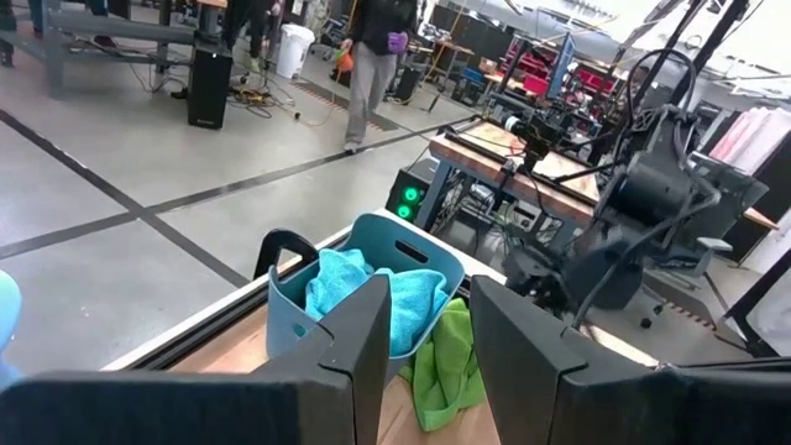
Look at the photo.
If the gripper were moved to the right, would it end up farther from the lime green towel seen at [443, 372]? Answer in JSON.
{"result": false}
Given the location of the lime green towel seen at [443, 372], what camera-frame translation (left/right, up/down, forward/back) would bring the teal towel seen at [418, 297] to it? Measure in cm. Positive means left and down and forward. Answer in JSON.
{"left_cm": -3.0, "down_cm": 9.0, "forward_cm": -3.3}
